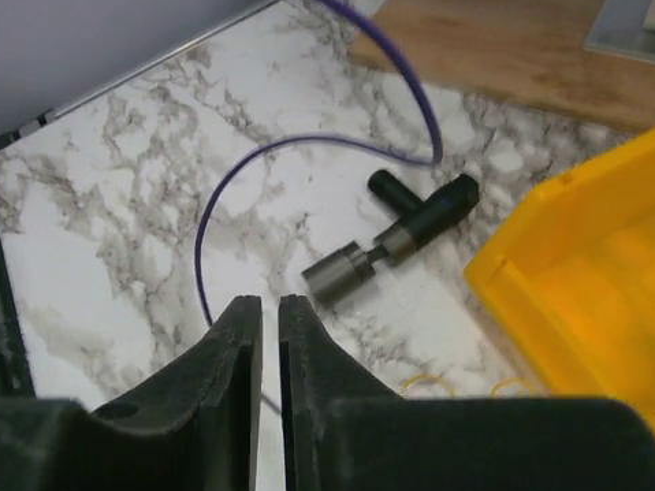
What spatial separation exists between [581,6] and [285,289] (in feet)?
1.073

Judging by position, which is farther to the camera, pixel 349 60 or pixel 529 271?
pixel 349 60

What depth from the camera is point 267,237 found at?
1.254ft

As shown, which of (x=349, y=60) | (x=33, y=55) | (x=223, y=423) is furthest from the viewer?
(x=33, y=55)

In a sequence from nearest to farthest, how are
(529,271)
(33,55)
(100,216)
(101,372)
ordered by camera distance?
(529,271), (101,372), (100,216), (33,55)

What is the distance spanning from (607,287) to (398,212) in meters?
0.130

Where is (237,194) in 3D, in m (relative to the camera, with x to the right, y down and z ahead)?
(-0.069, -0.039, 0.408)

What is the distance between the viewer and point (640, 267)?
324 mm

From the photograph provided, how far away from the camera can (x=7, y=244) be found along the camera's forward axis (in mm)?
422

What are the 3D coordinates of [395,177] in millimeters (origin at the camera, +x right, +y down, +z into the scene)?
(46, -47, 370)

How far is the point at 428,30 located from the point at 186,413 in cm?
44.4

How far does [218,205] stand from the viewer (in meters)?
0.406

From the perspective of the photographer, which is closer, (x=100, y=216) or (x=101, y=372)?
(x=101, y=372)

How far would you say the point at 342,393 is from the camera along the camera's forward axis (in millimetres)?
81

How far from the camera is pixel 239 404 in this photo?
104mm

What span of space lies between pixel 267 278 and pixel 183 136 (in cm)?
16.8

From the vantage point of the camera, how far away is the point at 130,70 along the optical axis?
1.779 ft

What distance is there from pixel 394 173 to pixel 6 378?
1.018ft

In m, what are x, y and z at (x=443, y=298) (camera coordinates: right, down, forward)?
(0.071, 0.033, 0.336)

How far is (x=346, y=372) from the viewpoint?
0.090 meters

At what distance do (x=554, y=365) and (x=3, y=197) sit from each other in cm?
44.7

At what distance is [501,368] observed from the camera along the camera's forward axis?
0.308 meters
